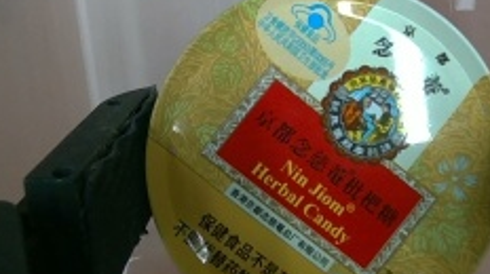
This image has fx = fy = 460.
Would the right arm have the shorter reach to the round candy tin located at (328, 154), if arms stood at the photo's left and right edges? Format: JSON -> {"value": "yes"}
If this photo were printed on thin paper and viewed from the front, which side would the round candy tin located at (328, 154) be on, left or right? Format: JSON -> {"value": "right"}
